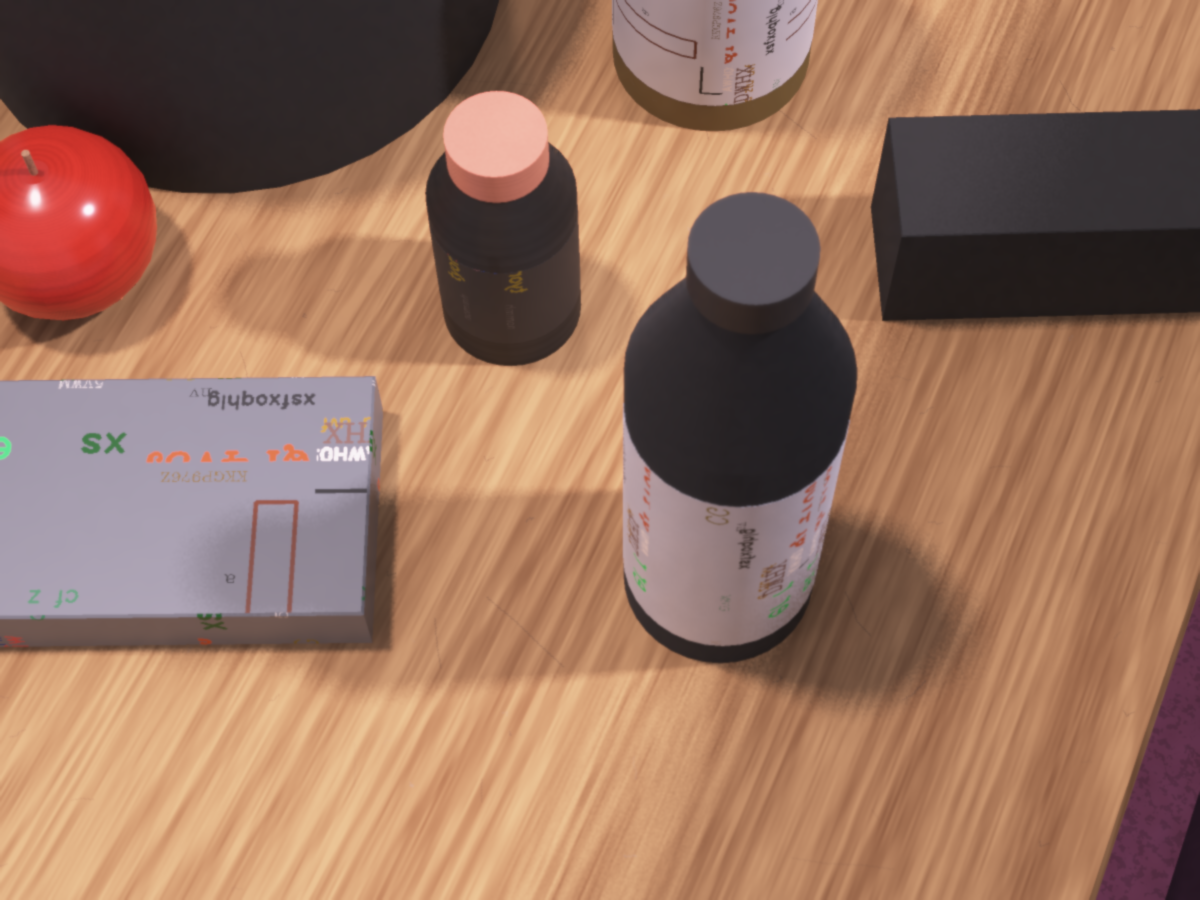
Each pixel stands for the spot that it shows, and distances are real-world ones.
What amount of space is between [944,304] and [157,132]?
26.2 cm

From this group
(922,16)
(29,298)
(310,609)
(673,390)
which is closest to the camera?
(673,390)

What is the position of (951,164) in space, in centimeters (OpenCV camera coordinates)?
(11.0, -8.9, 62.3)

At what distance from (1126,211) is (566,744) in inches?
9.30

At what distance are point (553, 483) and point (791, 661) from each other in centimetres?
9.4

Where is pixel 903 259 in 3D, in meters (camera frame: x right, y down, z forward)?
(0.095, -0.059, 0.624)

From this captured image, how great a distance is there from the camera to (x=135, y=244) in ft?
2.075

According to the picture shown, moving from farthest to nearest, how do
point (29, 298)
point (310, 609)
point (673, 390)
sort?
point (29, 298) > point (310, 609) > point (673, 390)

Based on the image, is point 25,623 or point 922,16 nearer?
point 25,623

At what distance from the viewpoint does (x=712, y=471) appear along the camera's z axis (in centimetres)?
48.9

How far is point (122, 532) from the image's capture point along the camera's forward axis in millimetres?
600

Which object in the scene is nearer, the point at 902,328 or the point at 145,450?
the point at 145,450

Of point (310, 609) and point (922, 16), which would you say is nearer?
point (310, 609)

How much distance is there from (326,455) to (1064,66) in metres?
0.297

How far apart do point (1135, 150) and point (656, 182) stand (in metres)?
0.159

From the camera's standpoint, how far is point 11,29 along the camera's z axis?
62.4 cm

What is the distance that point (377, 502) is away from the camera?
62.5cm

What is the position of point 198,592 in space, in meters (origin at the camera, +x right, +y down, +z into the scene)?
(-0.119, 0.042, 0.591)

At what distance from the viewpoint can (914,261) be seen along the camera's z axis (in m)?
0.625

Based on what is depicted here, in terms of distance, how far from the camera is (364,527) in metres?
0.600

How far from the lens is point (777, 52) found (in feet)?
2.176

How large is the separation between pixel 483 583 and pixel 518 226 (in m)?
0.112

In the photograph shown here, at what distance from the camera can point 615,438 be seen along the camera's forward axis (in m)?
0.639
